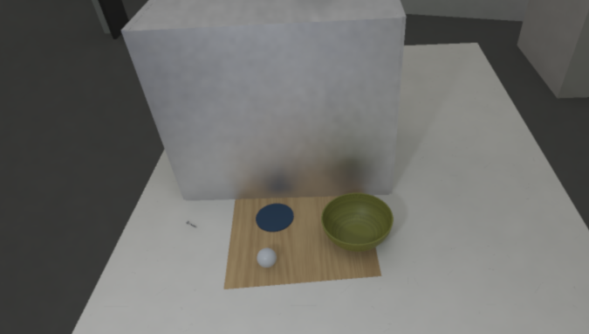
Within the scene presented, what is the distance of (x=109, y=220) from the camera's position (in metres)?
1.933

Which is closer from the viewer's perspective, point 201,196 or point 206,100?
point 206,100

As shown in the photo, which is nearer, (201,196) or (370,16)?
(370,16)

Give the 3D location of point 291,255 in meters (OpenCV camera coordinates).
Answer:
(-0.005, 0.188, 0.895)

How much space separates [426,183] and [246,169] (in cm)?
43.8

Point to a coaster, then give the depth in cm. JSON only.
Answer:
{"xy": [274, 217], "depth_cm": 98.2}

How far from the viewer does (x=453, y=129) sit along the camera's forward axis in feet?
3.895

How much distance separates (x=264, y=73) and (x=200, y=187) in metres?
0.350

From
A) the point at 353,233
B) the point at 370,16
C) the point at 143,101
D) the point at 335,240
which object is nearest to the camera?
the point at 370,16

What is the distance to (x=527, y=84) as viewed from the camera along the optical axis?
2.508m

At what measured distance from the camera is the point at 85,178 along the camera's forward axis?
7.169 feet

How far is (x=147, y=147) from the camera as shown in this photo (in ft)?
7.713

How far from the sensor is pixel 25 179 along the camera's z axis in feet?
7.300

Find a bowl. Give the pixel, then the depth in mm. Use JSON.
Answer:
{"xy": [357, 221], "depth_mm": 944}

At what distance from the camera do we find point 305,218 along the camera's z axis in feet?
3.202

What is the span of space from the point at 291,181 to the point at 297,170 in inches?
1.51

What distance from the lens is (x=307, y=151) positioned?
3.089ft

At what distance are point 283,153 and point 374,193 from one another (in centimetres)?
24.5

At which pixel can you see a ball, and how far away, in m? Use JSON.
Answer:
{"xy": [266, 257], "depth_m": 0.853}

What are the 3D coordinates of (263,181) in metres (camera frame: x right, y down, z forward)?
(-0.072, 0.034, 1.006)
